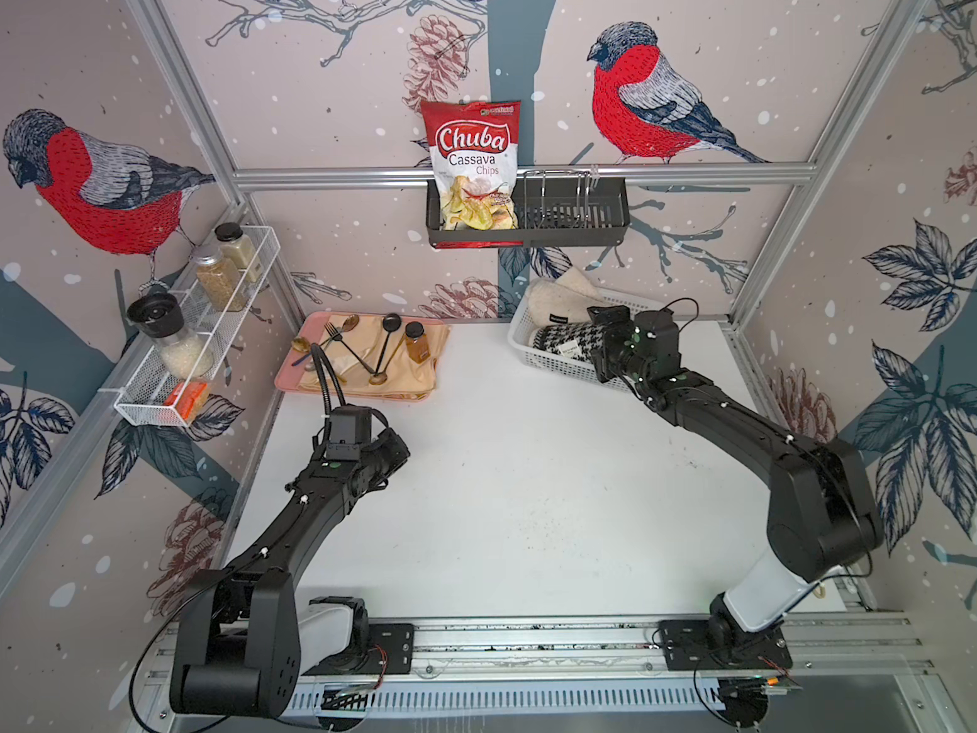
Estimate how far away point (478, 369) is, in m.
1.12
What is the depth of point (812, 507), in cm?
47.1
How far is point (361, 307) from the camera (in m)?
1.24
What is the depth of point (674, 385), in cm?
67.4
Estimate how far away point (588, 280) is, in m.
1.17
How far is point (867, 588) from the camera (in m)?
0.85
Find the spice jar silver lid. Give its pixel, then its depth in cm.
(220, 279), 76.3 cm
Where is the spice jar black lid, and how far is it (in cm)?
(234, 246), 81.6 cm
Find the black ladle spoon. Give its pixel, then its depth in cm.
(392, 323), 121.6 cm
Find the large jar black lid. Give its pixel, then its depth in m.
(158, 316), 0.647 m
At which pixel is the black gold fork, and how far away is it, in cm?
(331, 331), 120.3 cm
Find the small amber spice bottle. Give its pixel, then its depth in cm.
(418, 350), 109.9 cm
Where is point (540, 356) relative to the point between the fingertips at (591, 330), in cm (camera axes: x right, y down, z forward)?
-8.6, 5.2, 14.9
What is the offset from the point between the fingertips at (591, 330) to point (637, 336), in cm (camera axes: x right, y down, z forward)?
3.0, 2.3, -19.6
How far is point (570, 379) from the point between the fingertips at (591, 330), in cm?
20.6
